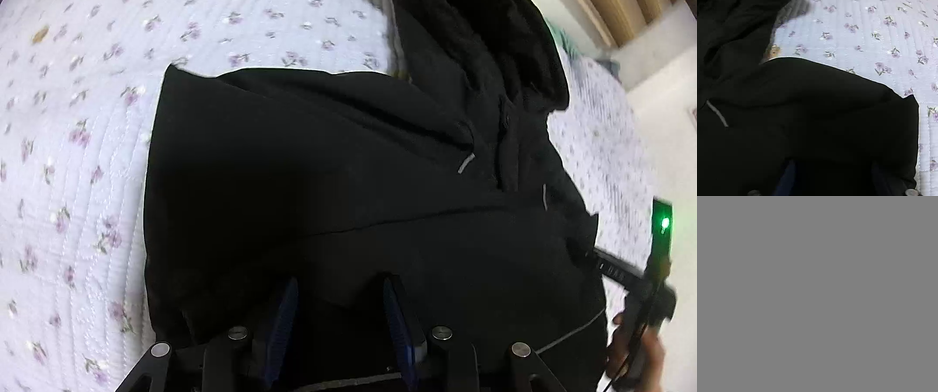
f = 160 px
Tell me the distance from the camera to pixel (852, 87).
135mm

Tell me the distance from the camera to pixel (865, 34).
187mm

Tell me the distance from the camera to pixel (848, 128).
121mm

Tell me the distance from the camera to pixel (805, 0).
224mm

